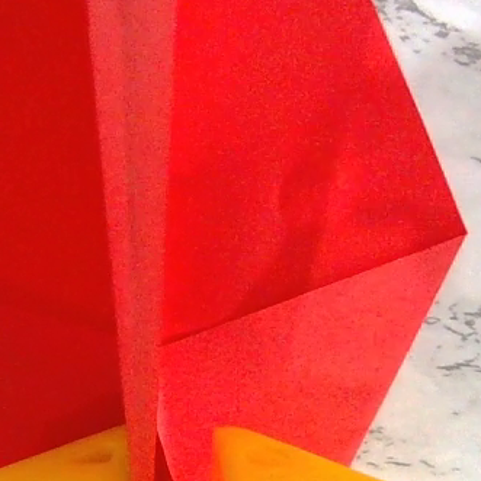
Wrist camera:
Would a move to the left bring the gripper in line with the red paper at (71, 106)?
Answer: Yes
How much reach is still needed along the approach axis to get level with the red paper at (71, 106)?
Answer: Roughly 0.024 m.
